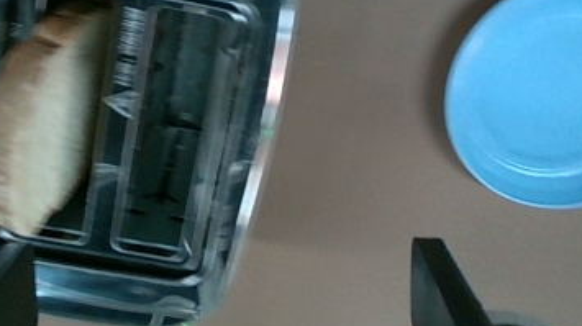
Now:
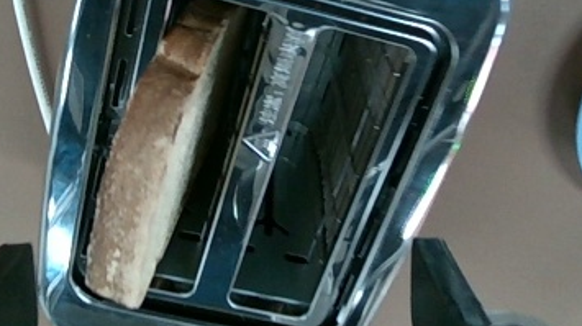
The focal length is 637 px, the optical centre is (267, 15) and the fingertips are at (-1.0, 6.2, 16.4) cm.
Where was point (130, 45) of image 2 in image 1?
[13, 28]
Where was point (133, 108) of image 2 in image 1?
[6, 65]
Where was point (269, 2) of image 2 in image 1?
out of view
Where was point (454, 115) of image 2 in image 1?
[266, 70]
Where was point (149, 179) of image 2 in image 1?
[17, 115]
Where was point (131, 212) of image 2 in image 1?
[5, 141]
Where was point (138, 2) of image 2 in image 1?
out of view
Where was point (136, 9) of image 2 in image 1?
[16, 0]
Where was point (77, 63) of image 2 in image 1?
out of view
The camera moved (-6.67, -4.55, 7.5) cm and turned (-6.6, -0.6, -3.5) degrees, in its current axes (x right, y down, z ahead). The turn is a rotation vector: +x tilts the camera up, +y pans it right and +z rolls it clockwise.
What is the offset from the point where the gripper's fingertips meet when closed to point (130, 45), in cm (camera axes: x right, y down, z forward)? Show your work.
Match in image 1: (13, 28)
Lens distortion: small
Corrected for the turn = (13, 28) rotated by (6.6, 0.6, 3.5) degrees = (21, -61)
Disparity in x = 21 - 130 = -109 px
Pixels from centre = 21 - 267 = -246 px
Depth = (focal length · move right - pixels from centre · move ahead) / disparity = (637 · (-6.67) - (-246) · 7.5) / (-109) = (-4248.79 - (-1845)) / (-109) = -2403.79 / (-109) = 22.1 cm
Right of the camera = (x - centre x) · depth / focal length = (130 - 267) · 22.1 / 637 = -4.8 cm
Down from the camera = (y - centre y) · depth / focal length = (45 - 15) · 22.1 / 637 = 1.0 cm
Offset = (right, down, depth) - fingertips = (-4.8, 1.0, 22.1) - (-1.0, 6.2, 16.4) = (-3.8, -5.2, 5.7) cm
Is that point where the fingertips would close? no
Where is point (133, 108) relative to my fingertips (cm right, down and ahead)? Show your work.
Match in image 1: (6, 65)
Lens distortion: small
Corrected for the turn = (6, 65) rotated by (6.6, 0.6, 3.5) degrees = (14, -24)
Disparity in y = -24 - 108 = -132 px
Pixels from centre = -24 - 15 = -39 px
Depth = (focal length · move down - pixels from centre · move ahead) / disparity = (637 · (-4.55) - (-39) · 7.5) / (-132) = (-2898.35 - (-292.5)) / (-132) = -2605.85 / (-132) = 19.7 cm
Right of the camera = (x - centre x) · depth / focal length = (133 - 267) · 19.7 / 637 = -4.1 cm
Down from the camera = (y - centre y) · depth / focal length = (108 - 15) · 19.7 / 637 = 2.9 cm
Offset = (right, down, depth) - fingertips = (-4.1, 2.9, 19.7) - (-1.0, 6.2, 16.4) = (-3.1, -3.3, 3.3) cm
Is that point where the fingertips would close? no
